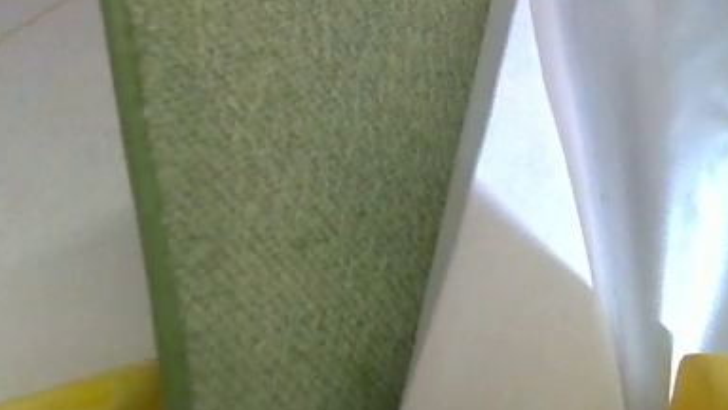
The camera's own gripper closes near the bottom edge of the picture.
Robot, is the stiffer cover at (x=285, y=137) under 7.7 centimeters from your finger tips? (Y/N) Y
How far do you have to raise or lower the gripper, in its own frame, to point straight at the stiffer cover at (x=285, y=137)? up by 3.1 centimeters
